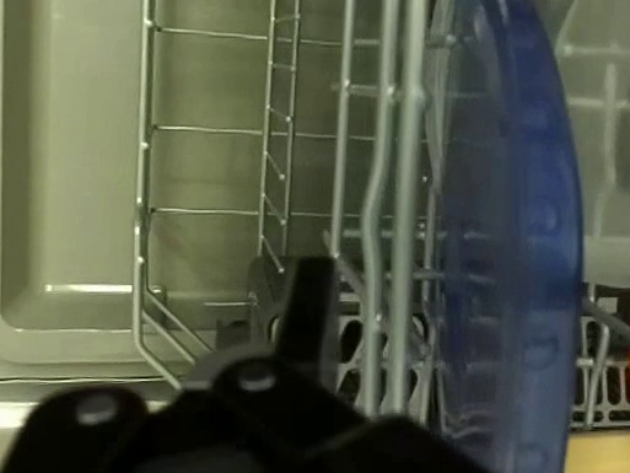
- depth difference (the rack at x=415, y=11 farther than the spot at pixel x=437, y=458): 0.10 metres
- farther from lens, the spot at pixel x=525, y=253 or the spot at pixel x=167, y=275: the spot at pixel x=167, y=275
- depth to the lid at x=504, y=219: 0.17 metres
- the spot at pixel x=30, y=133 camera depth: 0.66 metres
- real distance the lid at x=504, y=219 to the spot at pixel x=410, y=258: 0.04 metres
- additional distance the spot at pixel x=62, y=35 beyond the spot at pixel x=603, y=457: 0.28 metres
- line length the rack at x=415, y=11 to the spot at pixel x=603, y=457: 0.24 metres
